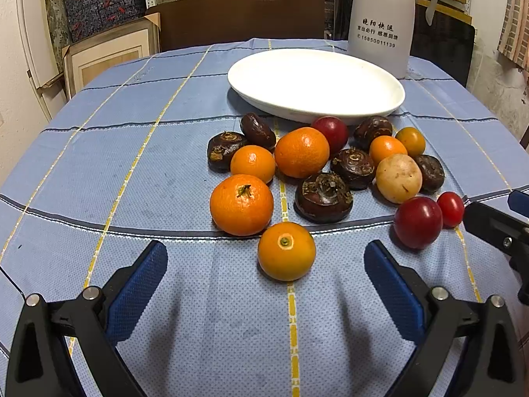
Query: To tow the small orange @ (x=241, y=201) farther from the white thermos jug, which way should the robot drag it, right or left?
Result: left
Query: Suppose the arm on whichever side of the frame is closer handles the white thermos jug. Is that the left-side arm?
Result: no
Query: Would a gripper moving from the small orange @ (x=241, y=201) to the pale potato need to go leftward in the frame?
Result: no
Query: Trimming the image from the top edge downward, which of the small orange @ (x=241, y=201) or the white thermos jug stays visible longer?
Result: the small orange
